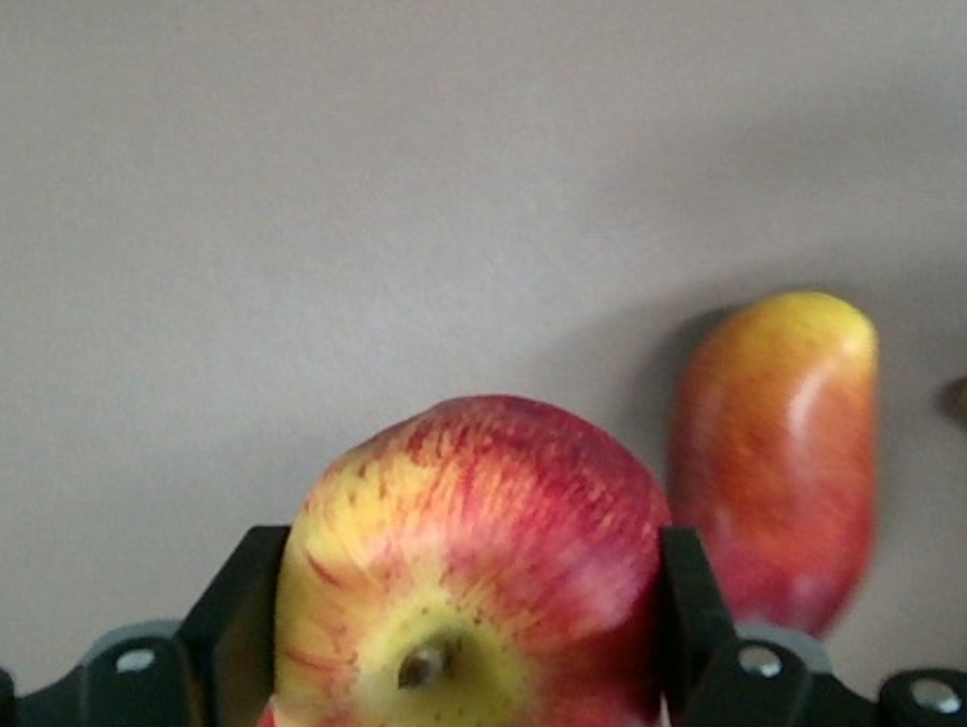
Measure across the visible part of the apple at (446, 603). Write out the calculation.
Actual span ~ 5.7 cm
Opposite edges: (277, 603), (654, 603)
Apparent span = 654 - 277 = 377 px
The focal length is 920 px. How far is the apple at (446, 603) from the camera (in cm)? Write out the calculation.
Depth = focal length * actual span / apparent span = 920 * 5.7 / 377 = 13.9 cm
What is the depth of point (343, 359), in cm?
34.1
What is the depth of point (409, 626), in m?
0.132
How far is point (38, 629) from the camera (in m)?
0.360
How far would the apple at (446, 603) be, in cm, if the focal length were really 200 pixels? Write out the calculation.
Depth = focal length * actual span / apparent span = 200 * 5.7 / 377 = 3.0 cm
